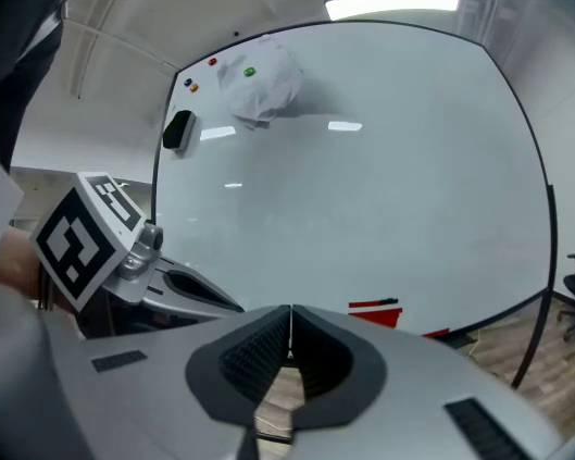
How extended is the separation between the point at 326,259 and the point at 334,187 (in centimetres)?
13.3

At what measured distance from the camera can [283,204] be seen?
31.3 centimetres

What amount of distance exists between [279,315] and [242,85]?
50.3 centimetres

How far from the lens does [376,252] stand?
27.4 cm

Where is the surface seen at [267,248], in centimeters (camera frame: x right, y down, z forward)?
(-3.8, 3.6, 32.0)

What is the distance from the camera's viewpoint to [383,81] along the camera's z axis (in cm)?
26.0

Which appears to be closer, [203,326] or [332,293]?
[203,326]

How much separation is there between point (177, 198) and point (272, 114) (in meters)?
0.312

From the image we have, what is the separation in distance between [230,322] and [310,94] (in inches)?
16.66

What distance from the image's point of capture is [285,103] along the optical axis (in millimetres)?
290

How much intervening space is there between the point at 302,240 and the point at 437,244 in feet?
0.859

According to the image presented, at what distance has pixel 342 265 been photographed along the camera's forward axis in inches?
11.33

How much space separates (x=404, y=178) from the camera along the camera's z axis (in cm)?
26.0

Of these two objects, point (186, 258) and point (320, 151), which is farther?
point (186, 258)

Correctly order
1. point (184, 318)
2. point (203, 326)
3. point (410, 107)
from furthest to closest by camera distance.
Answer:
point (410, 107), point (184, 318), point (203, 326)

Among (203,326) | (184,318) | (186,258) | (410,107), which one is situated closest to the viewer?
(203,326)

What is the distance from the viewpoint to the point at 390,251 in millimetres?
268

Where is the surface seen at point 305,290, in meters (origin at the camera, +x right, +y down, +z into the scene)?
(0.035, 0.116, 0.303)

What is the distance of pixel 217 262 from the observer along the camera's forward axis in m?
0.347

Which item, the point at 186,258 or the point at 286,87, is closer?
the point at 286,87

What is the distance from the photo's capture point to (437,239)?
0.246 m

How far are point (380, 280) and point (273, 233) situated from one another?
221 mm

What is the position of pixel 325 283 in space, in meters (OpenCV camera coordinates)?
(0.071, 0.100, 0.295)
